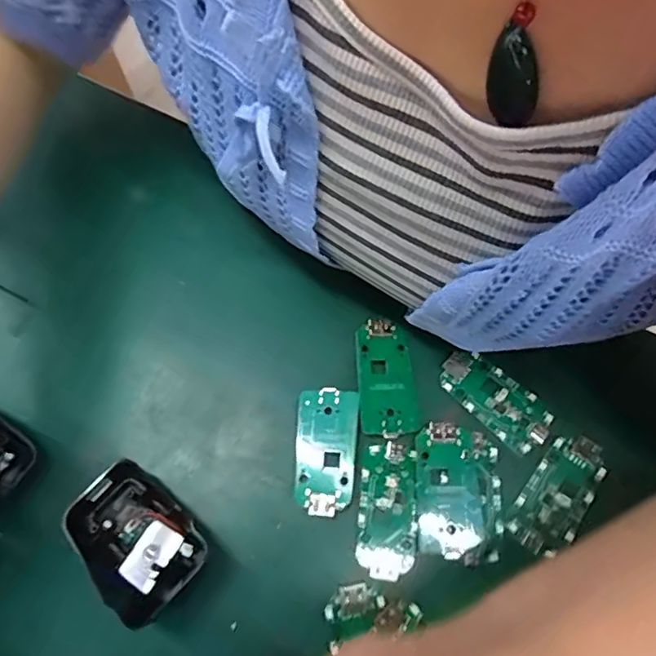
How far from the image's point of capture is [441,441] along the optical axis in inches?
11.10

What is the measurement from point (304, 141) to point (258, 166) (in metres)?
0.038

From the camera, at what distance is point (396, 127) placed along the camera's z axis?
206mm

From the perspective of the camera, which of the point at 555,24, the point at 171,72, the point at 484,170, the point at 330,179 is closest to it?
the point at 555,24

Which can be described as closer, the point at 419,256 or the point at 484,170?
the point at 484,170

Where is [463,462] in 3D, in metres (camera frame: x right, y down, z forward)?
(0.069, 0.069, 0.280)

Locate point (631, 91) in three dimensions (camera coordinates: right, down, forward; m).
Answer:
(0.086, -0.067, 0.155)

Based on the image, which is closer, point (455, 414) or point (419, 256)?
point (419, 256)

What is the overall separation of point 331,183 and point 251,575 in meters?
0.189

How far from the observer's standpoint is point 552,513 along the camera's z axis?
0.274 m

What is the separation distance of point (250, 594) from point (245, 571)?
0.42 inches

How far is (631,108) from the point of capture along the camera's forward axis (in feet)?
0.518

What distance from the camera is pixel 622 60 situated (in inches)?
5.96

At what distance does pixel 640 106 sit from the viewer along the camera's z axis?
0.513 feet

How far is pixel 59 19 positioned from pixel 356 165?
0.159m

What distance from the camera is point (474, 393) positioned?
11.70 inches

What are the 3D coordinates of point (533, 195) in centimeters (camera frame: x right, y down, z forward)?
(7.3, -4.7, 19.4)

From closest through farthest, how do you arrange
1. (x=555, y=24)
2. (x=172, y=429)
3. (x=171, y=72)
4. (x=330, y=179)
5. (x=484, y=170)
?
(x=555, y=24)
(x=484, y=170)
(x=330, y=179)
(x=171, y=72)
(x=172, y=429)

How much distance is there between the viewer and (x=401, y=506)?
27.5 centimetres

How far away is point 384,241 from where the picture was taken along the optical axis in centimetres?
24.5

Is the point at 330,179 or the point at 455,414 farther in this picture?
the point at 455,414

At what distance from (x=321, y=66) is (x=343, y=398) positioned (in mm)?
161

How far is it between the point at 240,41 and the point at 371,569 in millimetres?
236
